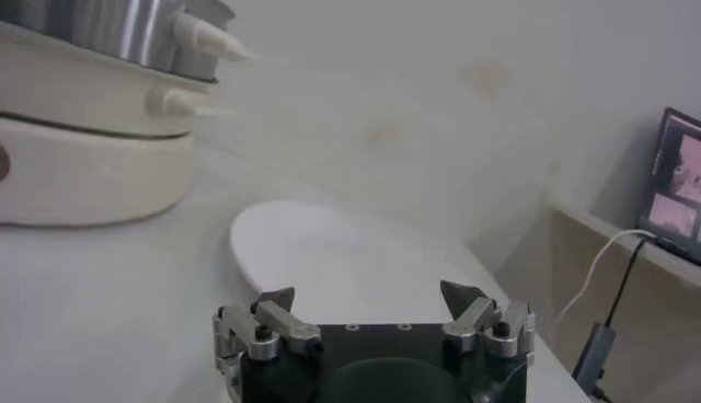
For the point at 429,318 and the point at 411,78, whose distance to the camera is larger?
The point at 411,78 is the farther one.
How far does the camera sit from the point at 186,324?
Around 25.8cm.
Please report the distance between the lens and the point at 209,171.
Around 57.4cm.
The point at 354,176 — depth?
Approximately 73.8cm.
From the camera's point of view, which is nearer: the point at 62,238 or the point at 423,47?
Closer: the point at 62,238
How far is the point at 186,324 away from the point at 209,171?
I'd say 36.4cm.
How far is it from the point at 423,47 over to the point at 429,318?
Close to 51.4cm.
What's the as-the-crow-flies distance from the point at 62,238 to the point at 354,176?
Just about 51.3cm.
